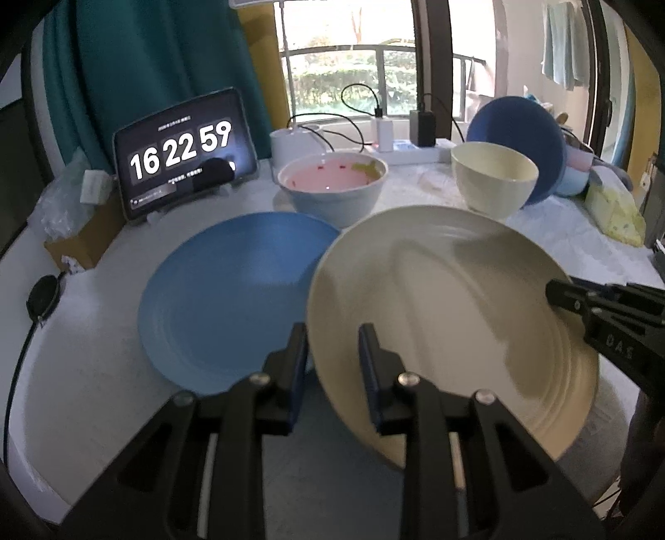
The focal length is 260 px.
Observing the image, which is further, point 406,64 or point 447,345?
point 406,64

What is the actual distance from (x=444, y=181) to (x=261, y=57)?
361 mm

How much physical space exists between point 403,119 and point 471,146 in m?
1.814

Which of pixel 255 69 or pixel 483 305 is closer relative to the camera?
pixel 483 305

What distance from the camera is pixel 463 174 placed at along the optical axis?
0.814 feet

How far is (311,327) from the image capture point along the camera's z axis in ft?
0.363

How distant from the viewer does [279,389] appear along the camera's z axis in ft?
0.244

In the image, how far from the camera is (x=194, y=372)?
143mm

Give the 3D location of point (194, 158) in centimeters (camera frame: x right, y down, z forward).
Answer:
(-21.9, -17.7, 34.3)

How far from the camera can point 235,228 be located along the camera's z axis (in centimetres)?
24.5

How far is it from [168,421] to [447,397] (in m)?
0.089

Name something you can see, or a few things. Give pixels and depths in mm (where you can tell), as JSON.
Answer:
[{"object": "large cream plate", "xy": [449, 316], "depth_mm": 158}, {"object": "pink-lined bowl", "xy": [333, 187]}, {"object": "tablet clock", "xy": [183, 154], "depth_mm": 335}, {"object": "cream bowl", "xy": [493, 183], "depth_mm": 221}, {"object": "blue plate", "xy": [233, 299], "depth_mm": 199}, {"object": "white cup", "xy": [291, 143], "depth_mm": 370}]

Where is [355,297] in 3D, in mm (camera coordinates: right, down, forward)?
(15, 17, 151)

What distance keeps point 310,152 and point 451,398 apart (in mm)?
397

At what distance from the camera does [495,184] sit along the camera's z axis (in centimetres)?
22.0

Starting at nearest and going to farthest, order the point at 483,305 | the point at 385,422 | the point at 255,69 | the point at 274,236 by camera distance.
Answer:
the point at 385,422, the point at 483,305, the point at 274,236, the point at 255,69

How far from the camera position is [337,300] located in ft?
0.462

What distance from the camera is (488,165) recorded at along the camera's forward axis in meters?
0.288
